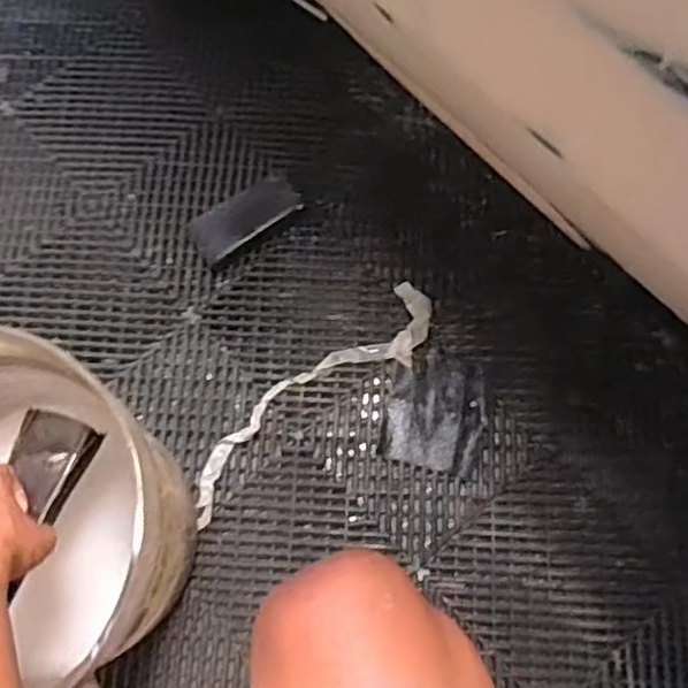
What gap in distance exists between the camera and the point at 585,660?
0.78 metres

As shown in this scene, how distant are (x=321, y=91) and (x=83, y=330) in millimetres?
448

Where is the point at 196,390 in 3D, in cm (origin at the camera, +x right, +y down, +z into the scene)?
(-17.6, 5.6, 87.0)

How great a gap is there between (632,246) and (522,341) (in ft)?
1.05

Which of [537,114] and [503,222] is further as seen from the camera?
[503,222]

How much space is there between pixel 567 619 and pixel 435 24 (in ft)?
2.02

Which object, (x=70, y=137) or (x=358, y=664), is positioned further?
(x=70, y=137)

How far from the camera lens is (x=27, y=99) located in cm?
99.2

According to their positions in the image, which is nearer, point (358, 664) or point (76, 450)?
point (358, 664)

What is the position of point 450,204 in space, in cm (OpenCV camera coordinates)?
(13.7, -17.9, 93.8)

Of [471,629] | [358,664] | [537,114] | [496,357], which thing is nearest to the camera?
[358,664]

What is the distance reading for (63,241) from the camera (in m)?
0.93

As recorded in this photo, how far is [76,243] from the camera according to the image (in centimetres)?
93.2

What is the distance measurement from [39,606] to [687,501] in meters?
0.69

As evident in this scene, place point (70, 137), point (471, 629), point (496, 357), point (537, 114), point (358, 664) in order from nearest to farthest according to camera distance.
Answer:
point (358, 664), point (537, 114), point (471, 629), point (496, 357), point (70, 137)

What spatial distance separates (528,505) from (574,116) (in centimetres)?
46.7

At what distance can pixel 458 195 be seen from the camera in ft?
3.09

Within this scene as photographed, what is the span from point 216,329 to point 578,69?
54.0cm

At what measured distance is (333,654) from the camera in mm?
460

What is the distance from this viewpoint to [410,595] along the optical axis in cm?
49.4

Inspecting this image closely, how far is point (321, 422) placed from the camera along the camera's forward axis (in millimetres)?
854

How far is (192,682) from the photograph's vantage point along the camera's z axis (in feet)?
2.56

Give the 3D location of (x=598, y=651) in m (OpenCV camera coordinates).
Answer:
(0.272, 0.328, 0.778)
